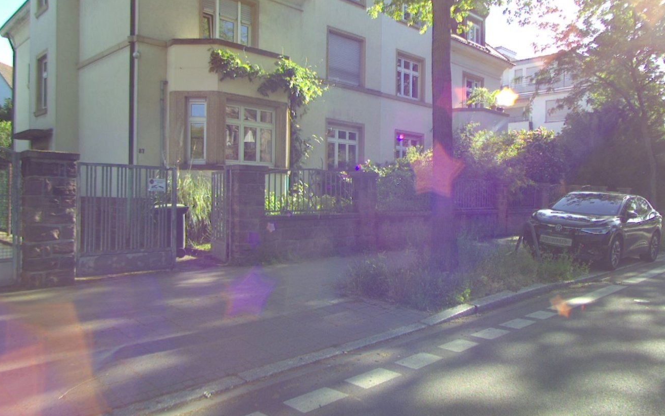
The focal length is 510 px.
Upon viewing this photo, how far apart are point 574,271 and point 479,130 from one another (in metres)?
14.6

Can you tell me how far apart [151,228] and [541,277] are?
6.62 meters

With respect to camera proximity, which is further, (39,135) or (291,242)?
(39,135)

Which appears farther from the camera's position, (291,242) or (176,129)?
(176,129)

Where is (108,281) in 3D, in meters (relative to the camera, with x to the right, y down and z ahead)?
(-3.24, 1.02, 7.18)

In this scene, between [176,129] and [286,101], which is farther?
[286,101]

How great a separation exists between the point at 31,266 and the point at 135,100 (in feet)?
23.3

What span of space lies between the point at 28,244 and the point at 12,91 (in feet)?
59.7

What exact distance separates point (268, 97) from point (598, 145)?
772 inches

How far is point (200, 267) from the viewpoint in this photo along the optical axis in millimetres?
8823

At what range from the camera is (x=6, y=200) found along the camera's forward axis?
660cm

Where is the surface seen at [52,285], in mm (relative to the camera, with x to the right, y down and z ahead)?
(-3865, 1034, 6821)

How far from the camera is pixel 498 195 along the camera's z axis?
1637 cm

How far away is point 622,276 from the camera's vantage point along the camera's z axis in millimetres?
10007

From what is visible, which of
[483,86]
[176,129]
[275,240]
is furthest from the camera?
[483,86]

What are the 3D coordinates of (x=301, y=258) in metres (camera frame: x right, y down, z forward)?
(-0.61, 0.94, 9.79)

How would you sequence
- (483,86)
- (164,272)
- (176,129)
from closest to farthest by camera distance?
(164,272) → (176,129) → (483,86)

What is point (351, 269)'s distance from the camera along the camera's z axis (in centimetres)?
869

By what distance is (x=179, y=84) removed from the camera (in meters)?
13.1

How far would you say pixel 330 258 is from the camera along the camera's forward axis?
10.2 metres

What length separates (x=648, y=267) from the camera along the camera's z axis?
445 inches

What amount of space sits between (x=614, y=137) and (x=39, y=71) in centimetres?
2690

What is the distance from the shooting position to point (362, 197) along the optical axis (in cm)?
1159
